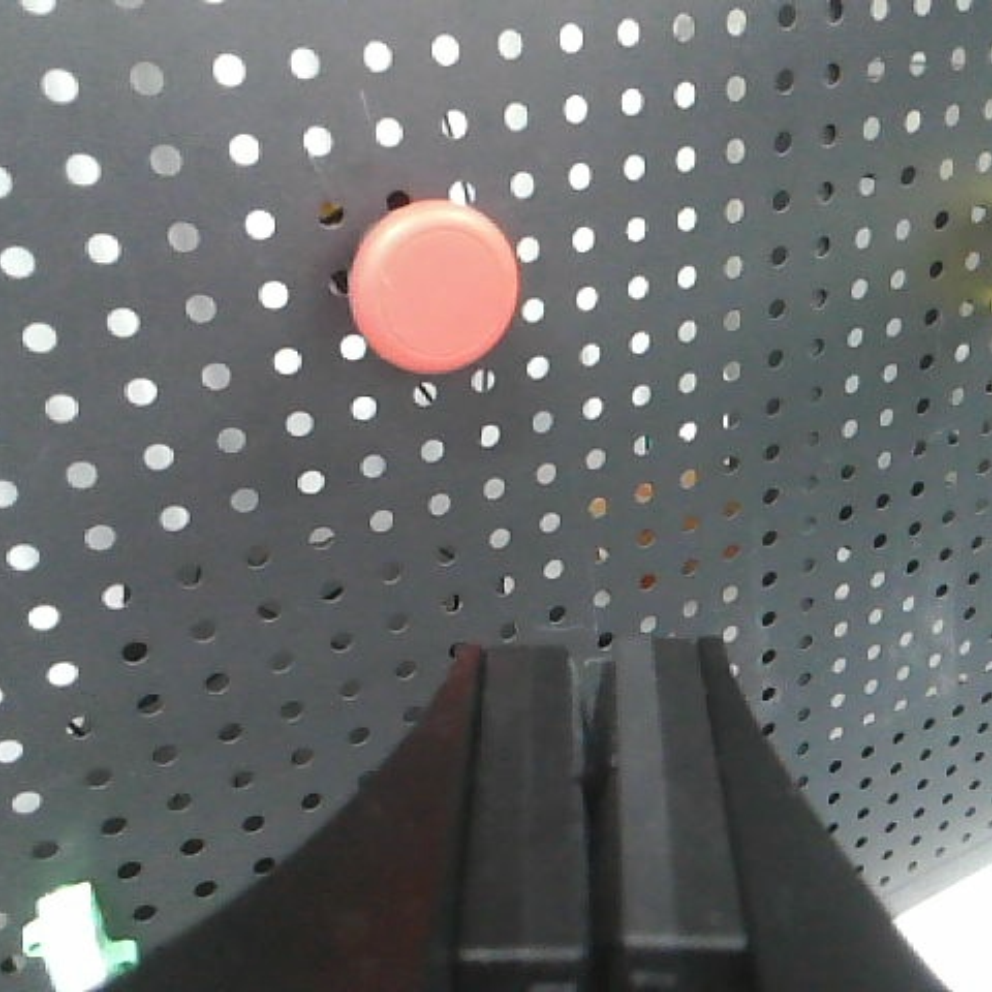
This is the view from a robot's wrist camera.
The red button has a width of four centimetres.
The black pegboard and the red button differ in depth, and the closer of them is the red button.
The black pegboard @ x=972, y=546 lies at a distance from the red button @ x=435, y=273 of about twenty-six centimetres.
